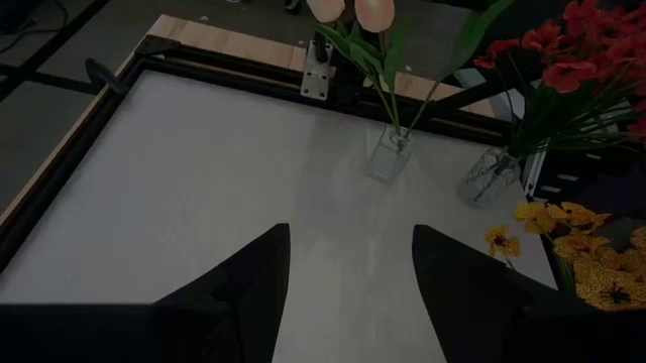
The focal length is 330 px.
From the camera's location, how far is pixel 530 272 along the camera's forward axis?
0.509m

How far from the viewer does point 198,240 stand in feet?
1.396

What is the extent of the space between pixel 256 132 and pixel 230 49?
22.9cm

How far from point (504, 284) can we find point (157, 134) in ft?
1.776

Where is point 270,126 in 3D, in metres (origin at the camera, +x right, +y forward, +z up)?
(-0.096, 0.571, 0.101)

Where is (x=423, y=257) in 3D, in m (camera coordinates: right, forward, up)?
(0.029, 0.096, -0.022)

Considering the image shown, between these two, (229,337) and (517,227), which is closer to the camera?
(229,337)

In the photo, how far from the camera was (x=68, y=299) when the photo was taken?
35.4 centimetres

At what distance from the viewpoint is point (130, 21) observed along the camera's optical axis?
2015 mm

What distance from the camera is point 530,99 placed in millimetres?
422

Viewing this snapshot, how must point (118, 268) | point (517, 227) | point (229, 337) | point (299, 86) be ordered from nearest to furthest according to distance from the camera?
point (229, 337) → point (118, 268) → point (517, 227) → point (299, 86)

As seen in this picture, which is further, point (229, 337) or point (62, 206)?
point (62, 206)

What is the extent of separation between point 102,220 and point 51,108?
153.1 centimetres

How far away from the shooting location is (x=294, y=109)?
1.994 feet

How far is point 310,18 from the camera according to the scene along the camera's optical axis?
2.486 meters

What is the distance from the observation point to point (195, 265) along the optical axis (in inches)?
16.00

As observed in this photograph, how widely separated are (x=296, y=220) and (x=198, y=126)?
0.755ft

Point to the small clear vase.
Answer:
(389, 156)
